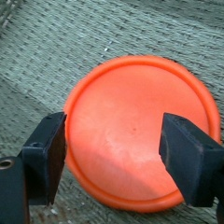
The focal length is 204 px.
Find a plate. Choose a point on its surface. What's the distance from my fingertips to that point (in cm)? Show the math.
Where the fingertips would meet: at (109, 123), depth ≈ 11.2 cm
Plate: at (140, 130), depth ≈ 19.6 cm
Forward = object depth - fingertip depth = 19.6 - 11.2 = 8.4 cm
Right of the fingertips ≈ 3.7 cm
Down from the fingertips ≈ 1.1 cm
Total distance = √(forward² + right² + down²) = √(8.4² + 3.7² + 1.1²) = 9.2 cm
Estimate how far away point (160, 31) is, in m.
0.231
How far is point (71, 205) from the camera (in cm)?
19.1
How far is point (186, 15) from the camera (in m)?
0.223
